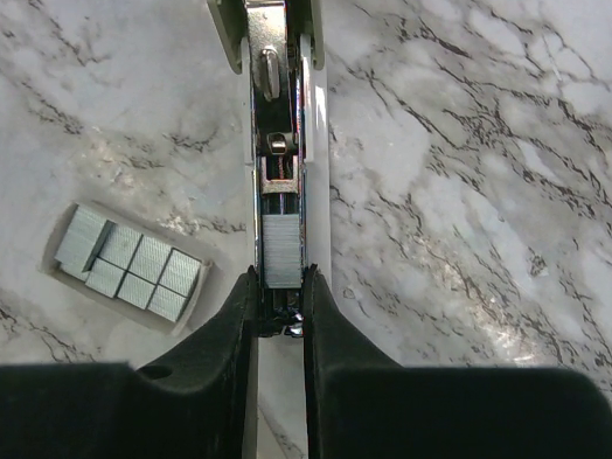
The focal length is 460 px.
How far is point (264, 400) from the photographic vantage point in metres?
0.18

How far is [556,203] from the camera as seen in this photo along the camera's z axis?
167 mm

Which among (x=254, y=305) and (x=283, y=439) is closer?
(x=254, y=305)

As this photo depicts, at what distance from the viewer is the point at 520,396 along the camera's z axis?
3.3 cm

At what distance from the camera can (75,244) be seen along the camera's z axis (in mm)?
170

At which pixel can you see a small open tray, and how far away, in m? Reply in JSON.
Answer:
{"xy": [129, 264], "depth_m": 0.173}

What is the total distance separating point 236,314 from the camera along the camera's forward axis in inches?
4.24

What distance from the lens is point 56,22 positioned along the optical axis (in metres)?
0.18

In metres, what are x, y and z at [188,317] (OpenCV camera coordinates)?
(-0.045, 0.033, 0.175)

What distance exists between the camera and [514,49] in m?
0.17

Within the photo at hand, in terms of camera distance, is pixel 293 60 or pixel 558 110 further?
pixel 558 110

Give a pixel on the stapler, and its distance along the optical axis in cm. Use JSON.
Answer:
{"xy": [278, 83], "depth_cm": 12.7}

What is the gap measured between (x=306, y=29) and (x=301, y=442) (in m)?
0.15

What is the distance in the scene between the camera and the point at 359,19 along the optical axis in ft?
0.56

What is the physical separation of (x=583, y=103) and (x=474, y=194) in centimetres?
5.1

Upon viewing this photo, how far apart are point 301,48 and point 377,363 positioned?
94mm

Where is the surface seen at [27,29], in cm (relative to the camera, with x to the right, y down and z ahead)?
(-11.1, -7.9, 17.9)

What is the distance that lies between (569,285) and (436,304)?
0.160ft

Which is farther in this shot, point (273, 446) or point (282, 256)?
point (273, 446)
